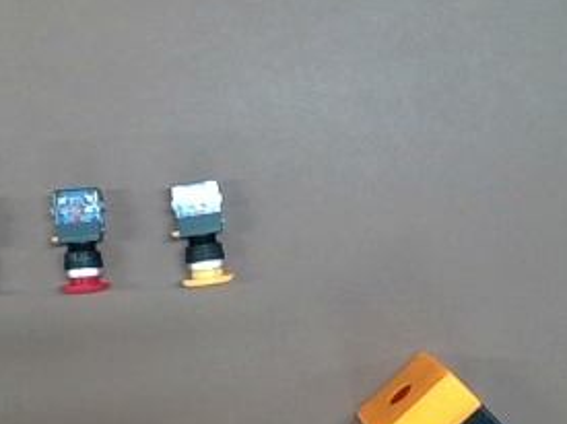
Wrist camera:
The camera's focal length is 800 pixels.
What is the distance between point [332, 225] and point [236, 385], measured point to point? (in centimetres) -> 14.6cm
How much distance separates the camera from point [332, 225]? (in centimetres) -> 62.5cm
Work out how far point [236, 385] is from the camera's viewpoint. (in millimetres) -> 622mm
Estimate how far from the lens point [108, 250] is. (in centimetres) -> 60.9cm
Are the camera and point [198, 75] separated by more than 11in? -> yep
